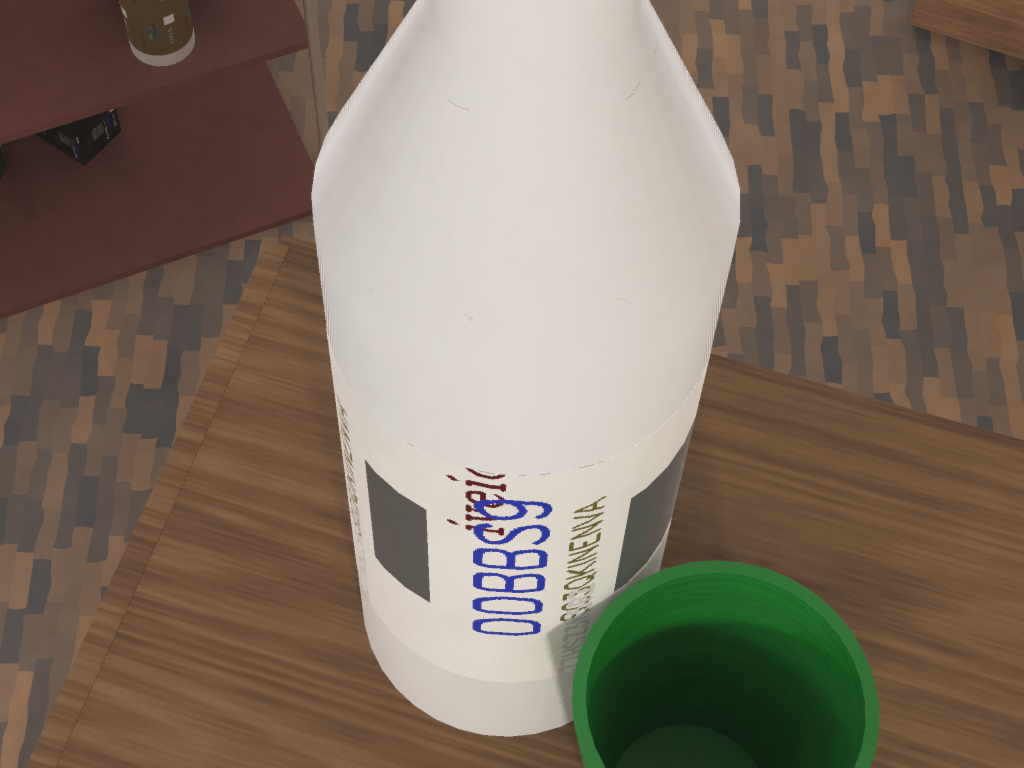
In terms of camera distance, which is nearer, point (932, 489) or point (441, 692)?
point (441, 692)

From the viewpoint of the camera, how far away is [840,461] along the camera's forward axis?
1.656 ft

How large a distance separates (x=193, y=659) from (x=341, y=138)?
20.7cm

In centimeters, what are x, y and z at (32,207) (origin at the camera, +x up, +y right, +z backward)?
(18.4, -50.0, -188.5)

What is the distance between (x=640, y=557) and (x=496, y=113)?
0.489 feet

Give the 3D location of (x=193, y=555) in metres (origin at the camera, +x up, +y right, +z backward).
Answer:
(-0.046, -0.086, -0.486)

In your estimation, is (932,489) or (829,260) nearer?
(932,489)

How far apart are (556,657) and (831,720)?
64mm

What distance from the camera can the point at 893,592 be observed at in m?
0.486

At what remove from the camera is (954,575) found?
489 mm

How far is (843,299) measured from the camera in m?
1.864

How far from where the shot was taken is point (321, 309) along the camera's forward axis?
1.723 feet

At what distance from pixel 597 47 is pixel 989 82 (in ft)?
6.038

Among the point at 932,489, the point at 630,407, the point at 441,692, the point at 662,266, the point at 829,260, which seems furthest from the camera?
the point at 829,260

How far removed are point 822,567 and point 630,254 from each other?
0.219m

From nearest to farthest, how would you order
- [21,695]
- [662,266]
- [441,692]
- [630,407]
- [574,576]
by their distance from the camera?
[662,266] < [630,407] < [574,576] < [441,692] < [21,695]

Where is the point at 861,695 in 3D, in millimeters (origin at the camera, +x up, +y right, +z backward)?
(-67, 75, -390)

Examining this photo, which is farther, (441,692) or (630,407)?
(441,692)

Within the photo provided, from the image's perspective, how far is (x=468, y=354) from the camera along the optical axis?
30.0 centimetres

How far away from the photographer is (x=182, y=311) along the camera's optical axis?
1838mm

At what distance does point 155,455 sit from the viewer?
1758mm

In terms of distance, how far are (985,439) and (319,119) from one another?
132.4cm

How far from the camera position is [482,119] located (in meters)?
0.274
